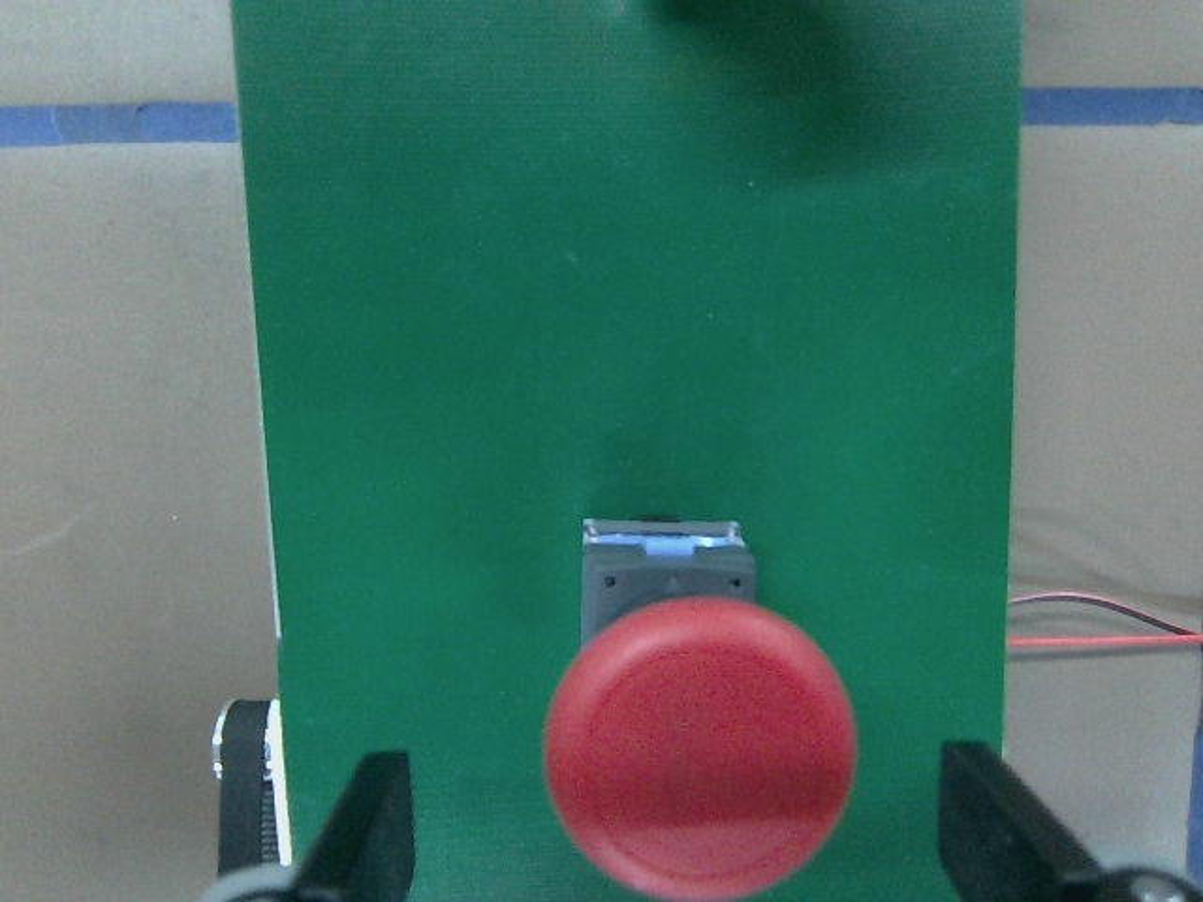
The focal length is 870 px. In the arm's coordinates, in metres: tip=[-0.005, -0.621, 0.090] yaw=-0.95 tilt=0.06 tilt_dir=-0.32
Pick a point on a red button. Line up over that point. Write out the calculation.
Red button: at (700, 750)
Going straight down, the gripper lands at: (669, 765)
Error right in the picture ≈ 0.004 m
Error up in the picture ≈ 0.012 m
Picture right, in the arm's axes = (cos(yaw), sin(yaw)) = (cos(-0.95), sin(-0.95)) = (0.582, -0.813)
Picture up, in the arm's axes = (-sin(yaw), cos(yaw)) = (0.813, 0.582)
Move = error right × picture right + error up × picture up = 0.004 × (0.582, -0.813) + 0.012 × (0.813, 0.582) = (0.012, 0.004) m
Target = tip + move = (-0.005, -0.621) + (0.012, 0.004) = (0.007, -0.617) m
Length of the move = √(0.012² + 0.004²) = 0.013 m
Lined up already (within 0.02 m)? 0.013 < 0.02, so yes
